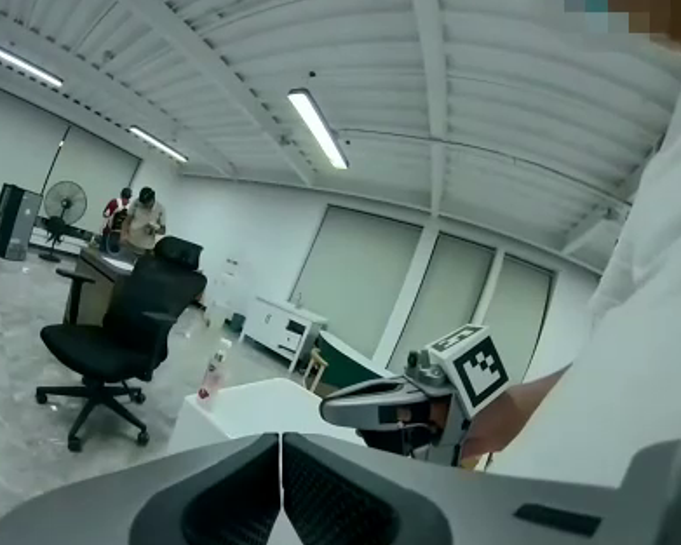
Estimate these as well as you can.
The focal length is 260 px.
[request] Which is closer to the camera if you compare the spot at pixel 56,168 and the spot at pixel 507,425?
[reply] The spot at pixel 507,425.
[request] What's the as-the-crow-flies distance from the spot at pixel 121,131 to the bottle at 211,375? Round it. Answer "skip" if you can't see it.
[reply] 606 cm.
